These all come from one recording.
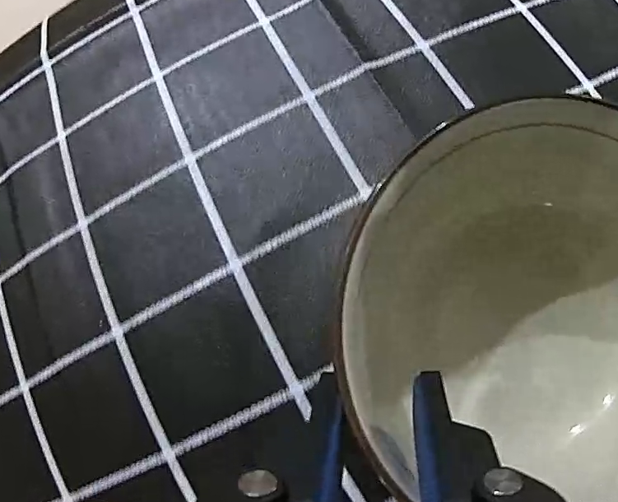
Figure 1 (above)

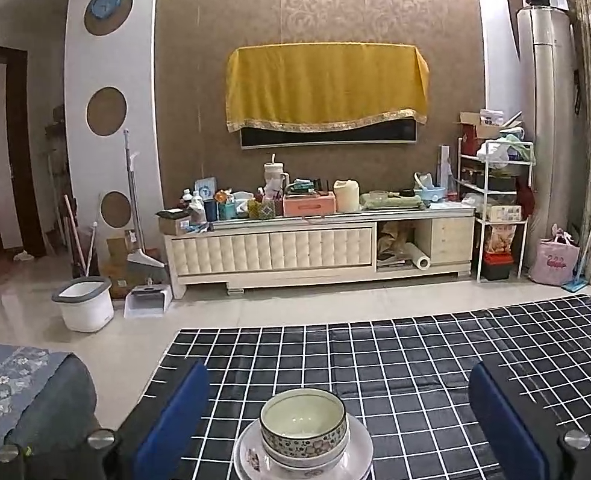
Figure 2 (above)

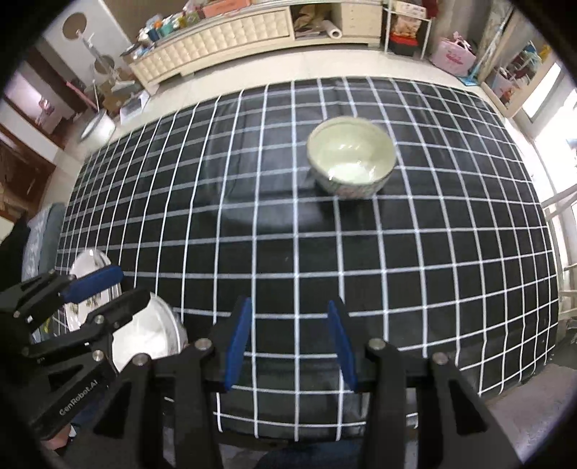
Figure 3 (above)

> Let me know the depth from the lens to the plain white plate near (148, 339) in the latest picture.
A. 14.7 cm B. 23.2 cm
B
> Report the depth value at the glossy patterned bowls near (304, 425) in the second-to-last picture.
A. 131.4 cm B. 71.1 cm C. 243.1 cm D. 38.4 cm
D
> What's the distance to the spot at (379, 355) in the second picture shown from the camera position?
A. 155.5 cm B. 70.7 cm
B
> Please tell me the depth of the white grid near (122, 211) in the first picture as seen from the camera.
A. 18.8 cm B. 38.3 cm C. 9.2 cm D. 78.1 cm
A
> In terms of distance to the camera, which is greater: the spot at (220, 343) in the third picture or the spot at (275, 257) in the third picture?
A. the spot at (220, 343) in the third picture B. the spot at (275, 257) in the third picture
B
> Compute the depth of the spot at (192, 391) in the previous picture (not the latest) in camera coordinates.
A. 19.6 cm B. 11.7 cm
B
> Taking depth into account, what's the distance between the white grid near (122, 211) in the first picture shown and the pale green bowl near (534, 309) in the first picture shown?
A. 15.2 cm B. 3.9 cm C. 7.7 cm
A
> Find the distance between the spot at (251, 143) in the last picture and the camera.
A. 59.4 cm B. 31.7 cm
B
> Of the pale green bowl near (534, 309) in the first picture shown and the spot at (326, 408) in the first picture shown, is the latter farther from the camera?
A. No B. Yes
A
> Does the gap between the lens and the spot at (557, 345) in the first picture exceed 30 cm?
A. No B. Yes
A
